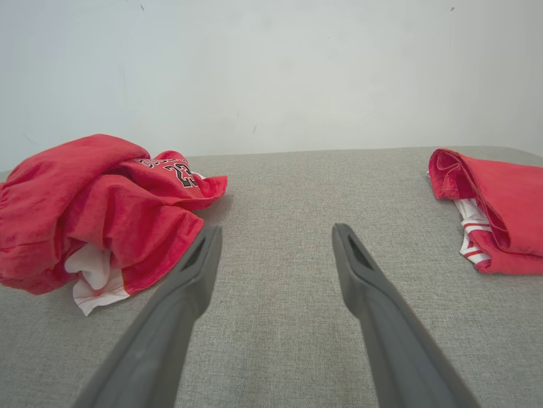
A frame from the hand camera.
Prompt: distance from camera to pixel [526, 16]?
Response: Maybe 0.469m.

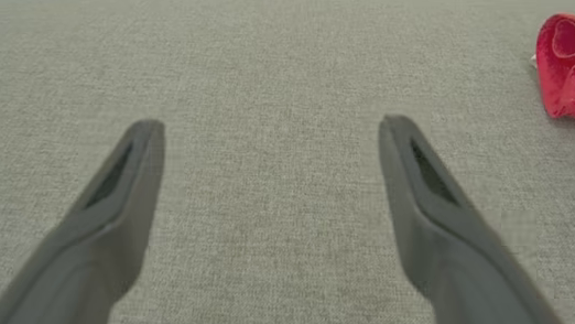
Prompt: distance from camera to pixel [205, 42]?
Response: Maybe 0.354m.

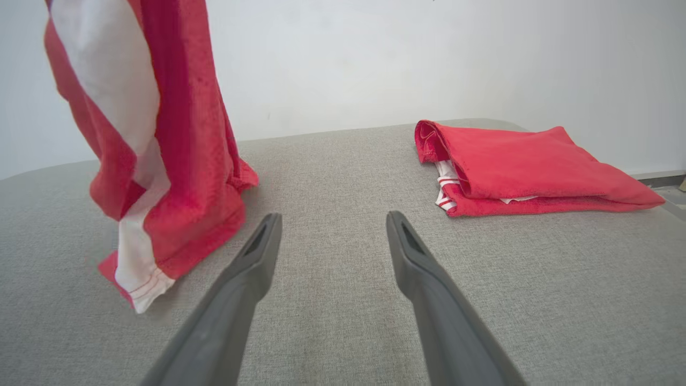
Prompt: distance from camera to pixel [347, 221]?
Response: Maybe 0.255m.

